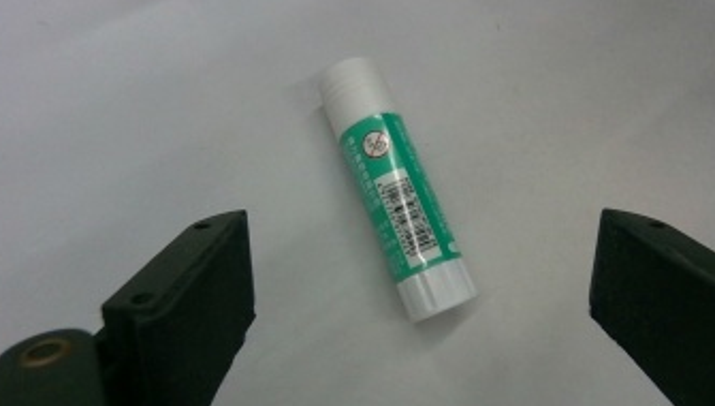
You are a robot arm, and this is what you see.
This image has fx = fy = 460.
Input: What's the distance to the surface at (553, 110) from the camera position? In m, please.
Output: 0.207 metres
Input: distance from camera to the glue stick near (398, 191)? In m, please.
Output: 0.153 metres
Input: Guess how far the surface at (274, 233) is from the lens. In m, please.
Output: 0.167 metres
